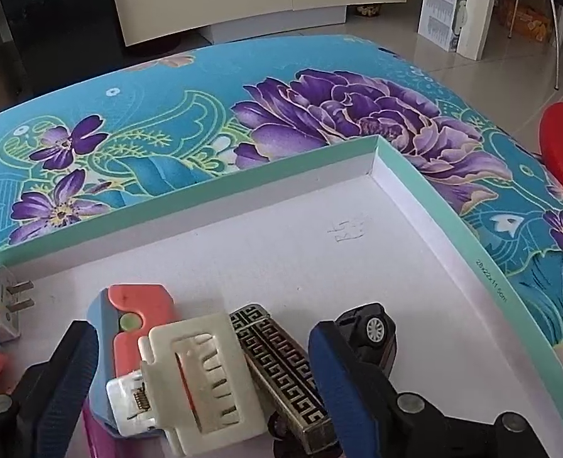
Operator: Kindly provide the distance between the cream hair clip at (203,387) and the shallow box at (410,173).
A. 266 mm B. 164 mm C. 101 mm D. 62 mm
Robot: B. 164 mm
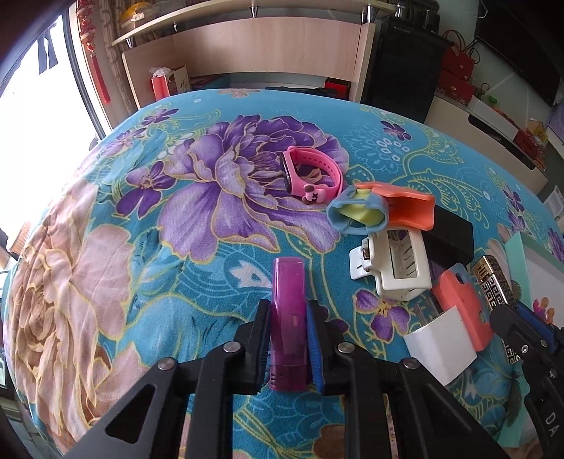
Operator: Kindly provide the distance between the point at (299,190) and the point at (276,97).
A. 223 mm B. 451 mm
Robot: A. 223 mm
